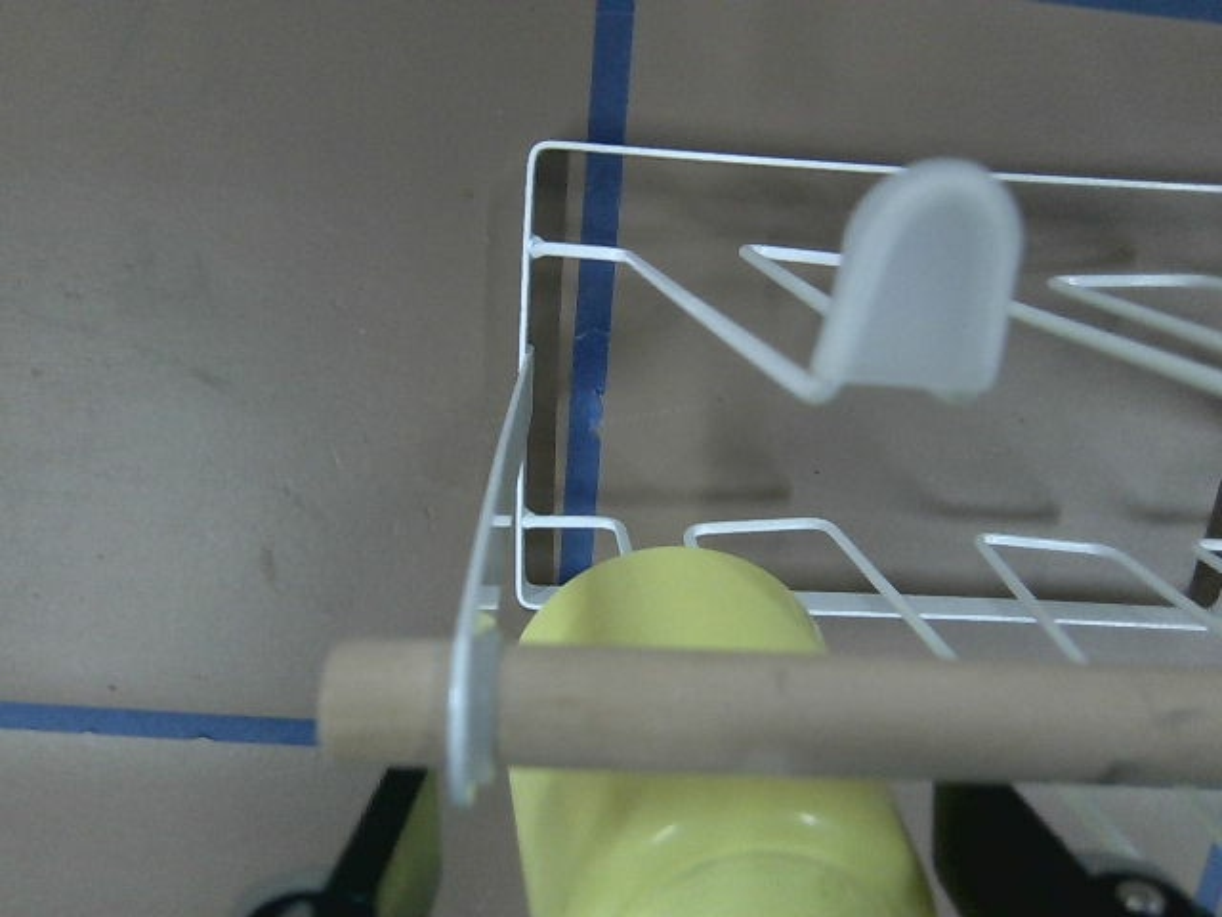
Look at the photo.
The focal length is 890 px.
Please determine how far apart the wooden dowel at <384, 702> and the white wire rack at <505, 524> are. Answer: about 6.9 inches
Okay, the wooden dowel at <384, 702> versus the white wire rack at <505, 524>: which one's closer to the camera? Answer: the wooden dowel
